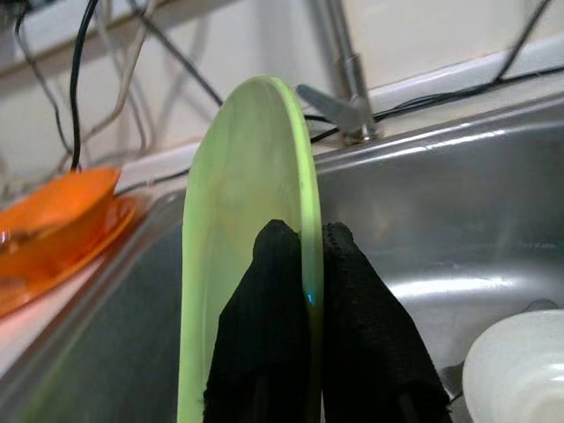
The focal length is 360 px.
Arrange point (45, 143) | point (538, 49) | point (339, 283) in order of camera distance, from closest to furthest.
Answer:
point (339, 283), point (538, 49), point (45, 143)

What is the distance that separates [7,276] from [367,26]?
43.2 centimetres

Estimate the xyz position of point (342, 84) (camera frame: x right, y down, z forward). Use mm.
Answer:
(64, -126, 363)

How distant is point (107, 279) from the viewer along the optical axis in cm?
32.3

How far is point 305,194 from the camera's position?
3.33 inches

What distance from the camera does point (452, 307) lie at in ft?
1.232

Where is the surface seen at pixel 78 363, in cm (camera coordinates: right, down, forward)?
(-15.3, 12.0, 26.5)

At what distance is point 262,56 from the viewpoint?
1.371ft

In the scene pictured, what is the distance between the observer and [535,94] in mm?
346

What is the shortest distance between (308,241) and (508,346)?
0.336m

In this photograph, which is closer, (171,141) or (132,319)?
(132,319)

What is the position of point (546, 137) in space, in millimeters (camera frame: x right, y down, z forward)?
(227, -59, 296)

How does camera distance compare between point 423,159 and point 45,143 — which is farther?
point 45,143

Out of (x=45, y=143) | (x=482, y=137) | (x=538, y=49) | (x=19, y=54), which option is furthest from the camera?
(x=45, y=143)

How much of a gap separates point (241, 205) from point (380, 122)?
28.5cm

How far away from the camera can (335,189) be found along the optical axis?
36.6 centimetres

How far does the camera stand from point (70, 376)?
25.5 centimetres

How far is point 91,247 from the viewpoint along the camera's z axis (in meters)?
0.355

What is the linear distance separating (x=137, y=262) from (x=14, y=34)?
1.036 feet

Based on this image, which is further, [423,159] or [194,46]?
[194,46]

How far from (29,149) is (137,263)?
33.7cm

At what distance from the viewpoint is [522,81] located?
37.3 cm

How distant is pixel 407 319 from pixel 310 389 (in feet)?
0.074
